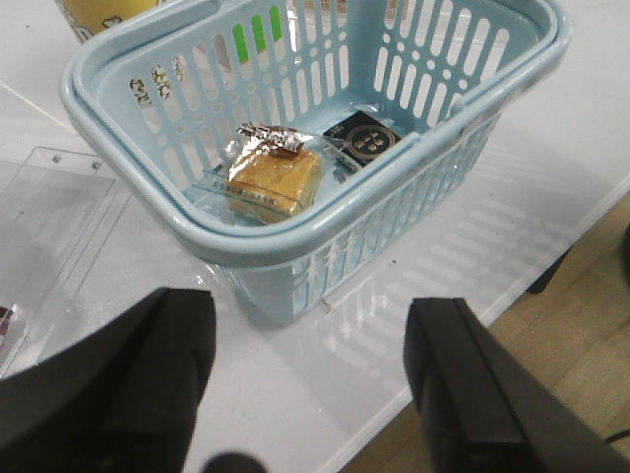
What depth would a depth sensor at the camera report for the point at (274, 288)? Round it. -> approx. 33 cm
What depth would a depth sensor at the camera report for the point at (511, 138)? Round it. -> approx. 52 cm
What depth would a depth sensor at the camera report for the point at (10, 329)? Round it. -> approx. 42 cm
What depth would a depth sensor at the camera report for the point at (169, 354)? Round it. -> approx. 9 cm
What depth would a depth sensor at the camera report for the point at (16, 236)? Round it. -> approx. 47 cm
What depth would a depth sensor at the camera report for the point at (598, 402)? Round it. -> approx. 107 cm
Estimate the camera's range to the point at (229, 65). Round it. -> approx. 43 cm
The point at (274, 288) is how far from the point at (511, 138)? Round it. -> approx. 33 cm
